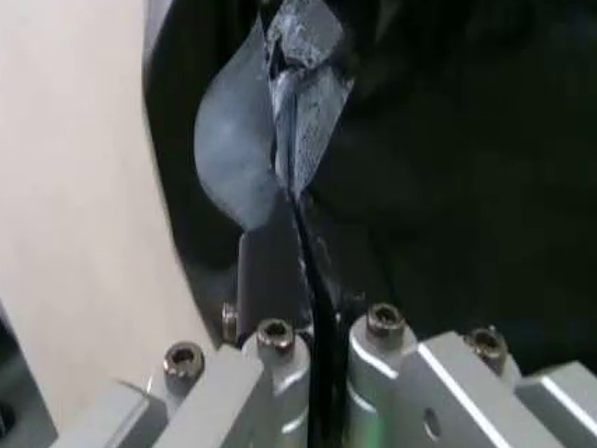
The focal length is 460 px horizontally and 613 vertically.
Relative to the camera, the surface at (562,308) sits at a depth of 25.4 cm.
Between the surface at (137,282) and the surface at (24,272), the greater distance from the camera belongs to the surface at (24,272).
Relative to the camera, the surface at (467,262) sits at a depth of 25.3 cm.
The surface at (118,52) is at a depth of 37.5 cm.
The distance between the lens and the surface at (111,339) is 52.9 cm.
